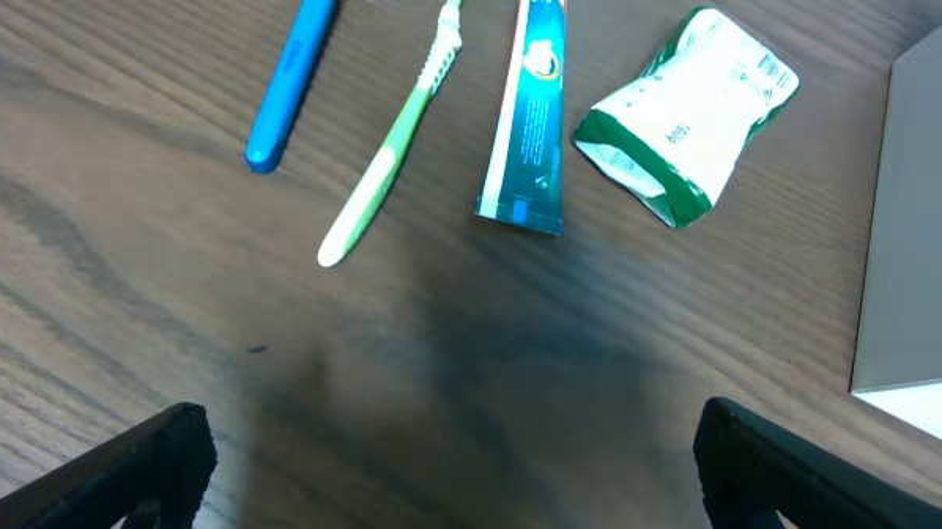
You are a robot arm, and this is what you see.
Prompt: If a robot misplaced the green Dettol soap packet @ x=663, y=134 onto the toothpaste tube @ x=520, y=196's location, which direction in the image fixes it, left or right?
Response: Right

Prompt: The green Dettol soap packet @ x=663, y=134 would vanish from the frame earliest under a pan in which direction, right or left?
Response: Left

